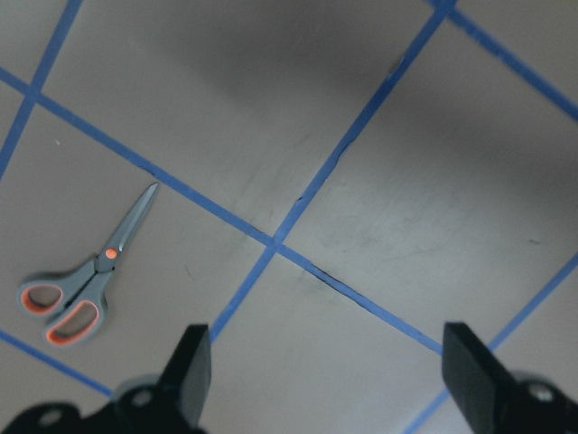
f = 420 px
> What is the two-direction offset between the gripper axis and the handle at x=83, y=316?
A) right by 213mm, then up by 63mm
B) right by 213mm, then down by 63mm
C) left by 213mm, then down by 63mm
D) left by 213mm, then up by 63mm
C
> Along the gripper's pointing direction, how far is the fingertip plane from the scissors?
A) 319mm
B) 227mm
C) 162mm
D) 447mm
B
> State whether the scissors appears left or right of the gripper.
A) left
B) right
A
